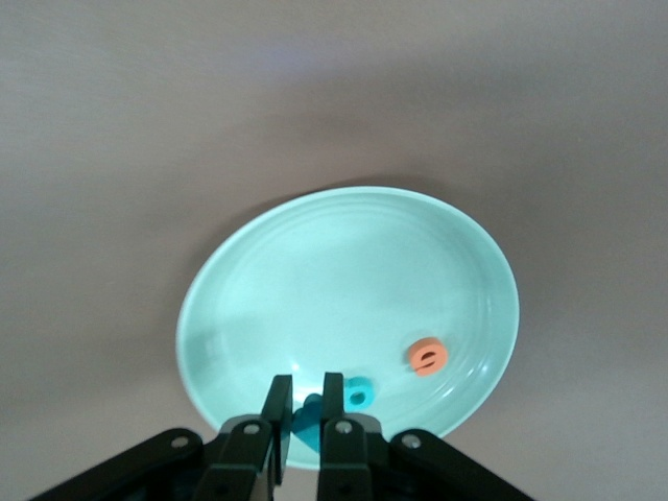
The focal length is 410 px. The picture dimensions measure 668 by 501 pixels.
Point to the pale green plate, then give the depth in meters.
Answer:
(335, 272), 0.237 meters

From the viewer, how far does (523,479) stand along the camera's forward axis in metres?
0.341

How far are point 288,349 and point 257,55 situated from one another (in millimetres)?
168

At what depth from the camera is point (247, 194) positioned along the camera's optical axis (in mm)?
215

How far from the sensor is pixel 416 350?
0.852ft

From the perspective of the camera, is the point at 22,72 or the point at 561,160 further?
the point at 561,160

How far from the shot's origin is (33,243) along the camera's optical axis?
0.213 metres

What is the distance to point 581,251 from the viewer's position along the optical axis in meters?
0.253

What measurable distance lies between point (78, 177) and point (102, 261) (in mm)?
47

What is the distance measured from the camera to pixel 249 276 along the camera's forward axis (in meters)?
0.231

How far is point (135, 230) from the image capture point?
21.6 cm

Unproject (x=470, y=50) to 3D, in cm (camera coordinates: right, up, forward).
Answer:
(6.6, 10.0, 19.8)

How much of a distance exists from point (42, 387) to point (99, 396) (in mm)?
34

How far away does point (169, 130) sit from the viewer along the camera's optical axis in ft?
0.648

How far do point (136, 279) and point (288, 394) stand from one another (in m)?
0.129

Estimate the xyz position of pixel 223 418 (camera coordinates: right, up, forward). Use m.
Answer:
(-0.072, -0.105, 0.255)

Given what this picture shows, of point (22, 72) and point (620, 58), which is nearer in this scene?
point (22, 72)

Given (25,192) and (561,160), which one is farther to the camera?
(561,160)
